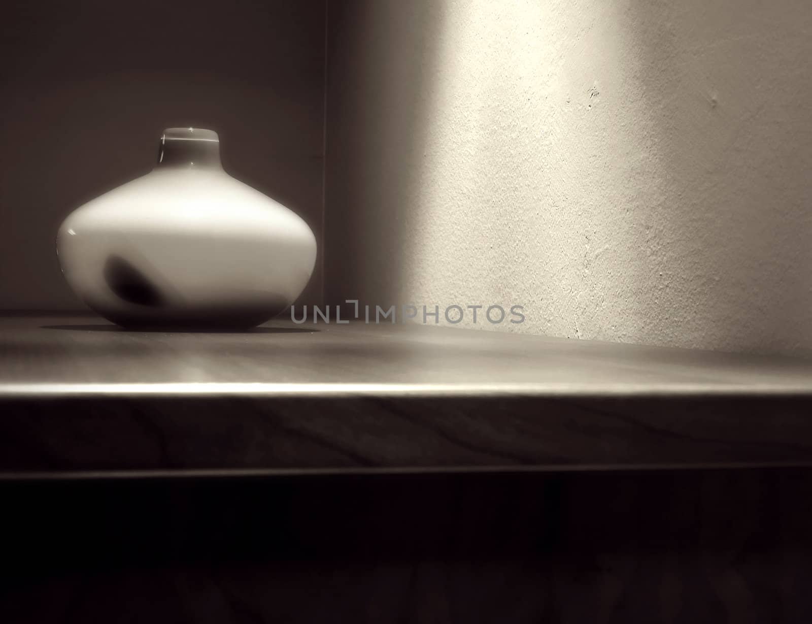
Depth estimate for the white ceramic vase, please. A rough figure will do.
4 feet
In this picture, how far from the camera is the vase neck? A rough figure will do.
5 feet
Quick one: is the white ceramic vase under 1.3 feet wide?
yes
